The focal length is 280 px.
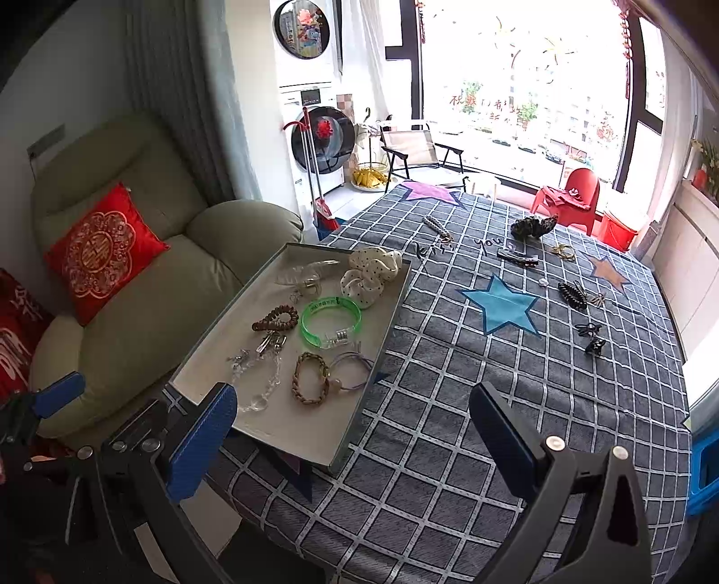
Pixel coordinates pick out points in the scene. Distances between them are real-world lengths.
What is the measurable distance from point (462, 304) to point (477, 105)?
2105 mm

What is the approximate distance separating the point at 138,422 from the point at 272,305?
283 mm

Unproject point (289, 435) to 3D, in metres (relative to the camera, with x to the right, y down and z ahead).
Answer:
(-0.062, 0.127, 0.248)

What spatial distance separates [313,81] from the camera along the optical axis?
1359 millimetres

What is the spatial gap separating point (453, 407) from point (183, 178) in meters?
1.19

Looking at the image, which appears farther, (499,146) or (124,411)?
(499,146)

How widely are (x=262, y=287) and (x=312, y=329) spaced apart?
0.384 ft

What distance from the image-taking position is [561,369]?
0.27 meters

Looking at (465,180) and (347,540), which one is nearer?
(347,540)

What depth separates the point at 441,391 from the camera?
27.5 cm

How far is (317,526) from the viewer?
0.18 m

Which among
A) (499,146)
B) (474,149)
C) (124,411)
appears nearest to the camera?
(124,411)

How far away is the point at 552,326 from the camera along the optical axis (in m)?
0.32

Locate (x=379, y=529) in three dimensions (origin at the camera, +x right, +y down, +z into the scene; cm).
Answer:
(2.4, 19.1, 17.9)

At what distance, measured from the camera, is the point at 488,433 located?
8.5 cm

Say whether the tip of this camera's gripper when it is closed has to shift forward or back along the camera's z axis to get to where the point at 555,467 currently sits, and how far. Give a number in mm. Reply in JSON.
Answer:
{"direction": "back", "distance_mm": 79}

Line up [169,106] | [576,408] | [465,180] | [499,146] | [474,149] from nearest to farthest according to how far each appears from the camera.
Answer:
1. [576,408]
2. [169,106]
3. [465,180]
4. [499,146]
5. [474,149]

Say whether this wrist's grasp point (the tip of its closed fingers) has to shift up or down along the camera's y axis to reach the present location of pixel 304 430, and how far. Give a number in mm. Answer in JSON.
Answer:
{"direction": "down", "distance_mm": 85}

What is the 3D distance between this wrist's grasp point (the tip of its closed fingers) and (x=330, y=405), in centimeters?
15.7

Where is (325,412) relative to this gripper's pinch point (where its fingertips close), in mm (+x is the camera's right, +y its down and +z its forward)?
(-28, 70, 136)

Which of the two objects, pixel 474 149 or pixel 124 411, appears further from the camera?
pixel 474 149

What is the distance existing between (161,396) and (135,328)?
0.37 metres

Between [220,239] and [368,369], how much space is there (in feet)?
1.94

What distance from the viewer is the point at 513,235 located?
0.48 meters

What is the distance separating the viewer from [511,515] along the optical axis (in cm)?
16.7

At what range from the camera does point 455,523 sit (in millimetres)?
175

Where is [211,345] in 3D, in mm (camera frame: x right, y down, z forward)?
(-179, 49, 320)
